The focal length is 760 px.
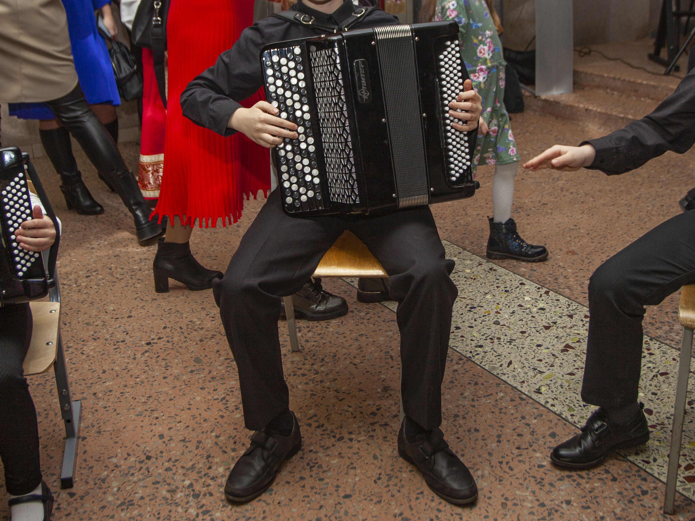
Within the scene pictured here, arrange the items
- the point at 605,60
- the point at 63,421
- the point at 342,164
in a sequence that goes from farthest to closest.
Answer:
the point at 605,60 > the point at 63,421 > the point at 342,164

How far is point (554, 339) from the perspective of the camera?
91.4 inches

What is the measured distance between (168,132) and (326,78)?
2.99 feet

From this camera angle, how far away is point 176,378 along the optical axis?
2241 millimetres

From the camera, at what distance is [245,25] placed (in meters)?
2.39

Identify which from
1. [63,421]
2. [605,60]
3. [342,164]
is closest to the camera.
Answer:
[342,164]

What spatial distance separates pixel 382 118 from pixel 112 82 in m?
2.08

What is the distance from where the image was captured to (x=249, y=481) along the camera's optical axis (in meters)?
1.77

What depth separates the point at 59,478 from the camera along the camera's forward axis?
186 cm

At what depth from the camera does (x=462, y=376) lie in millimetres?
2177

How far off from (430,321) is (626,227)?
69.2 inches

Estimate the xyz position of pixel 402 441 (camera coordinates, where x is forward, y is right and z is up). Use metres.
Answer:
(1.82, 0.13, -0.42)

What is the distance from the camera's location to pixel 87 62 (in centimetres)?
326

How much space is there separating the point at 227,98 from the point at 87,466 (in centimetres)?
96

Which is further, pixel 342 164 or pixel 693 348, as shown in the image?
pixel 693 348

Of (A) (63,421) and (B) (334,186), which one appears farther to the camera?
(A) (63,421)

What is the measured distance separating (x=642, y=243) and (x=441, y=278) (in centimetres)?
47

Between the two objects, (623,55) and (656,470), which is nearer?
(656,470)

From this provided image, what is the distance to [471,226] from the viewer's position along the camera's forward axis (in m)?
3.18

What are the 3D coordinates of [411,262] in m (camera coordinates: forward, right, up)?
(1.69, 0.14, 0.00)

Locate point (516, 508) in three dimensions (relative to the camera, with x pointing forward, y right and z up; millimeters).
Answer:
(1710, 372, -540)

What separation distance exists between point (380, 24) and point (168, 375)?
1.18 metres

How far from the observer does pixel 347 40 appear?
1.59m
